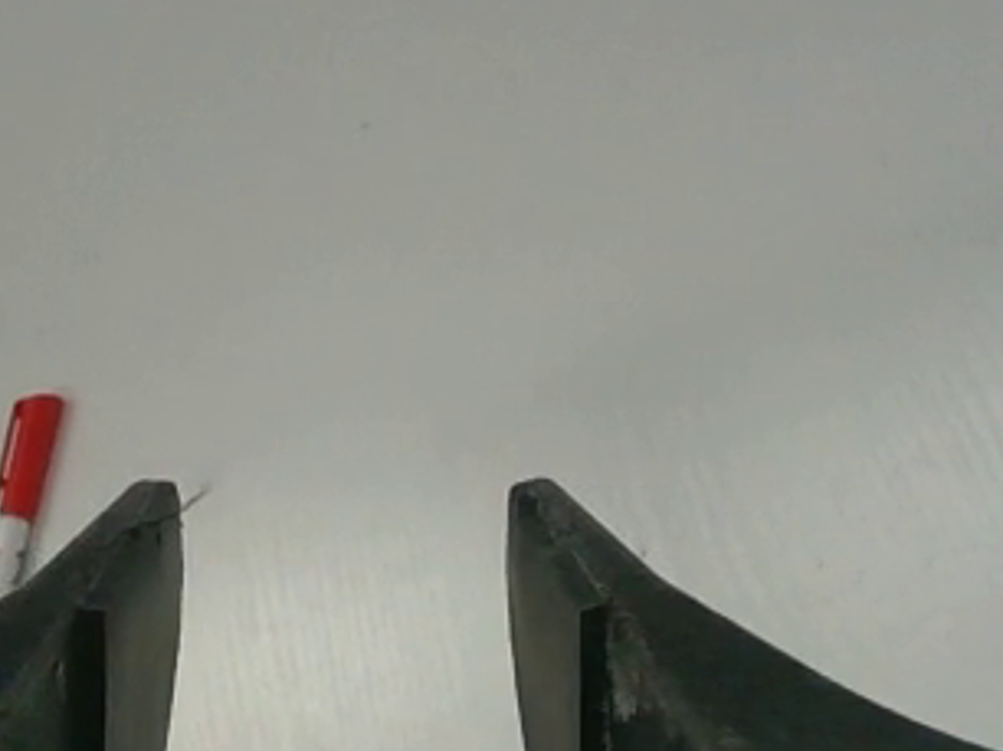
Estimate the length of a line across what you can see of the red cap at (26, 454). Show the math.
Actual size ≈ 4.0 cm
Edges: (10, 516), (42, 395)
Size in pixels = sqrt((42 - 10)^2 + (516 - 395)^2) = 125 px
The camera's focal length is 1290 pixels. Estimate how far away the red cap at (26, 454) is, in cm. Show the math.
Distance = focal length * actual size / size in pixels = 1290 * 4.0 / 125 = 41.3 cm
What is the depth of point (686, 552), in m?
0.302
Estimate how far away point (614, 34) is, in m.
0.367
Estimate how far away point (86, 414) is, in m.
0.414
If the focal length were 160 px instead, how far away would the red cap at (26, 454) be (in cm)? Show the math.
Distance = focal length * actual size / size in pixels = 160 * 4.0 / 125 = 5.1 cm
